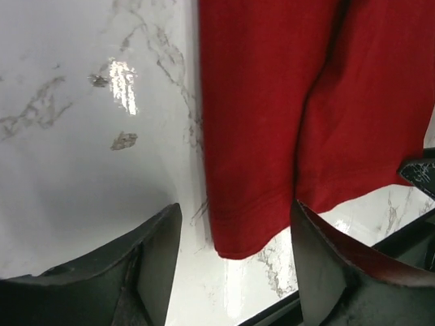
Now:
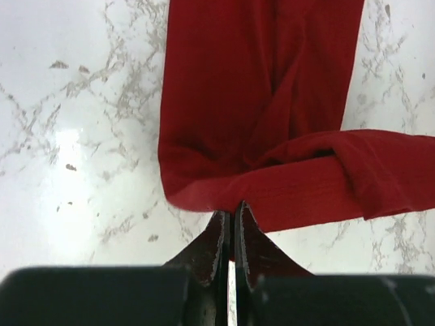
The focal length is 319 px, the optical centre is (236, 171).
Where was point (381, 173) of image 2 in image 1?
moved
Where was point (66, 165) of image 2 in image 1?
out of view
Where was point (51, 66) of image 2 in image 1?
out of view
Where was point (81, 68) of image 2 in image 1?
out of view
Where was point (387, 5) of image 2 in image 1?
out of view
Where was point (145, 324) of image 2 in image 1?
on the gripper
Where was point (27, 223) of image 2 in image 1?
out of view
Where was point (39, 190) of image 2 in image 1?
out of view
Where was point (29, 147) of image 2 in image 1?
out of view
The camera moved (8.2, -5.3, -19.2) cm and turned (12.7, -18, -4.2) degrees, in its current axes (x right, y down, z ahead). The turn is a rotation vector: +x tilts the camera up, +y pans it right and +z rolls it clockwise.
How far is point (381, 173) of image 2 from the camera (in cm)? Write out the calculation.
Same point in image 1: it moved, so can't triangulate
Depth ≈ 18.5 cm
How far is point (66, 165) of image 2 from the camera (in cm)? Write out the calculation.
Same point in image 1: out of view, so can't triangulate
Depth ≈ 29.2 cm
